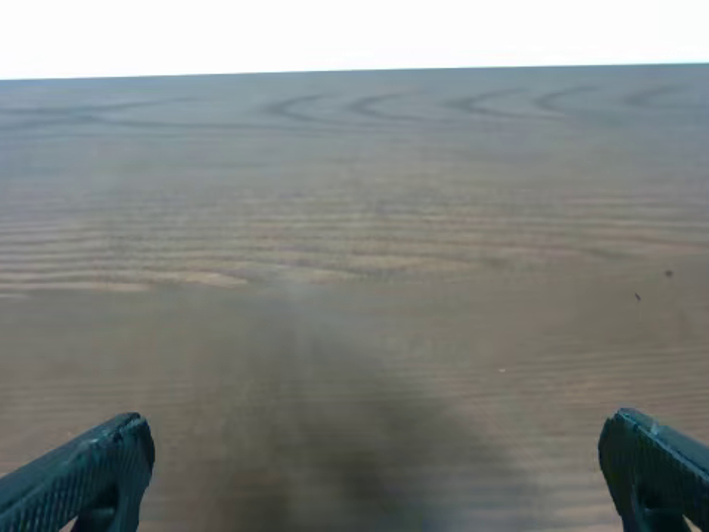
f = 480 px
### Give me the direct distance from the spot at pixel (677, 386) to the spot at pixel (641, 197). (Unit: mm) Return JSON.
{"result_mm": 187}

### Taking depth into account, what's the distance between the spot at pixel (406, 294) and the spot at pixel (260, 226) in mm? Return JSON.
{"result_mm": 126}

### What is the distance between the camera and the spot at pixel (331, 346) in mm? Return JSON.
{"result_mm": 282}

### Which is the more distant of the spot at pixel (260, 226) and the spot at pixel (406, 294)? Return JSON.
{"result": "spot at pixel (260, 226)"}

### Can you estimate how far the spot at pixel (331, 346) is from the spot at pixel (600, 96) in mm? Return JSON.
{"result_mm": 443}

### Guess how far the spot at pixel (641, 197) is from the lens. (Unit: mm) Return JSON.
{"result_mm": 385}

